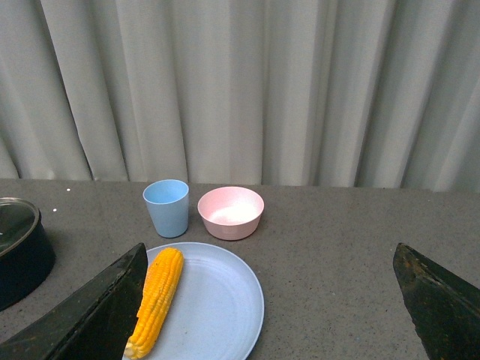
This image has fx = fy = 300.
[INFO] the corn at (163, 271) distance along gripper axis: 21.4 cm
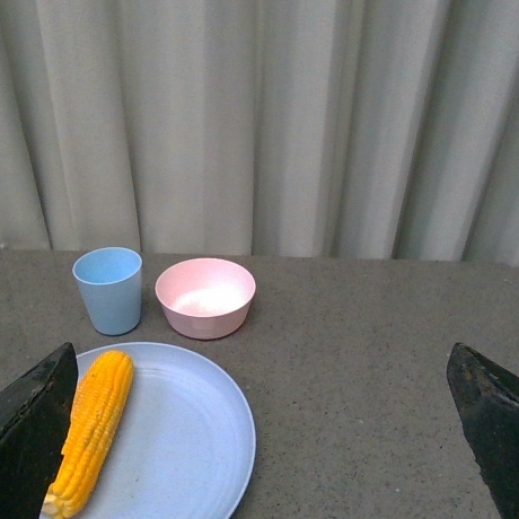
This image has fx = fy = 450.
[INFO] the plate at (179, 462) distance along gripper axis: 16.5 cm
